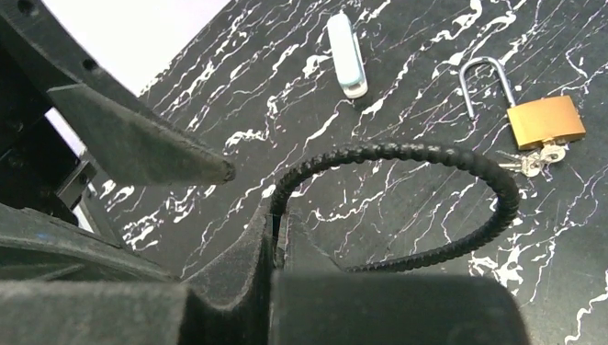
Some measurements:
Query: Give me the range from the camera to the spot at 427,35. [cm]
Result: 50
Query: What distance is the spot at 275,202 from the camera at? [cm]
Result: 13
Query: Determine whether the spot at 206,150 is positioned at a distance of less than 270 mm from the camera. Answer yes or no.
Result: Yes.
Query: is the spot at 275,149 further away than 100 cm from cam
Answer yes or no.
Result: No.
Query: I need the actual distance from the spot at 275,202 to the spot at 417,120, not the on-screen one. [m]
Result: 0.36
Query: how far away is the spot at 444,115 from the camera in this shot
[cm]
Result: 44
